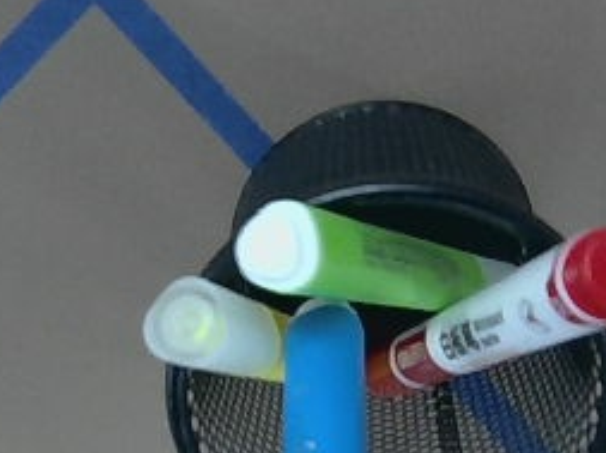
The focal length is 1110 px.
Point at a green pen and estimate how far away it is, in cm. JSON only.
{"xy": [305, 250], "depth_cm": 18.6}
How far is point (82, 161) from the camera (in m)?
0.30
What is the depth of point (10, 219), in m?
0.31
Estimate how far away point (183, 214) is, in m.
0.30
